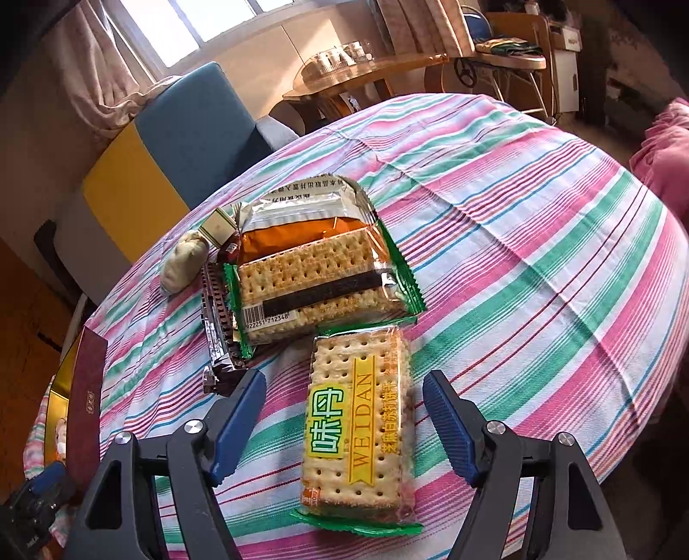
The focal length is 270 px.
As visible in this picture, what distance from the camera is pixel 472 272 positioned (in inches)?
5.73

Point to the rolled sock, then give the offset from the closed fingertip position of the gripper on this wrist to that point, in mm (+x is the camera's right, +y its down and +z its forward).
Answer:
(183, 263), offset (-178, -79, 124)

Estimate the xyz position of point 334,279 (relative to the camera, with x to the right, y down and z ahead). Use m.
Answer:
(-0.005, -0.012, 0.146)

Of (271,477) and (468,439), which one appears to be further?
(271,477)

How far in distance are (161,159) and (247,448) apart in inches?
40.13

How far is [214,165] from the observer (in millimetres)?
780

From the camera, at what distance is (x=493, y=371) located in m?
0.112

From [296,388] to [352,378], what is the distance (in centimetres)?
4.5

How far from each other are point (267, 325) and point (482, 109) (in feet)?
1.218

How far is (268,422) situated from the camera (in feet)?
0.462

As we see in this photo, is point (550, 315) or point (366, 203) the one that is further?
point (366, 203)

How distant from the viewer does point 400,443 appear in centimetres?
9.5

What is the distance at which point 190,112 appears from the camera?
63.6cm

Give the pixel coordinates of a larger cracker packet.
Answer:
(319,267)

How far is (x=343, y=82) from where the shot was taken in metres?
0.568

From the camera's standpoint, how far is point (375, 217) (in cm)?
18.0

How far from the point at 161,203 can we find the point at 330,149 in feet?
2.730

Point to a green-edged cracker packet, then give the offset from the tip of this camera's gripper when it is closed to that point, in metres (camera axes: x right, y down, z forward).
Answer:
[358,431], offset (0.005, 0.019, -0.025)

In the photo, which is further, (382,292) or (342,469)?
(382,292)

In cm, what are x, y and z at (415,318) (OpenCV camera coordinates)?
(3.9, 0.9, 14.2)
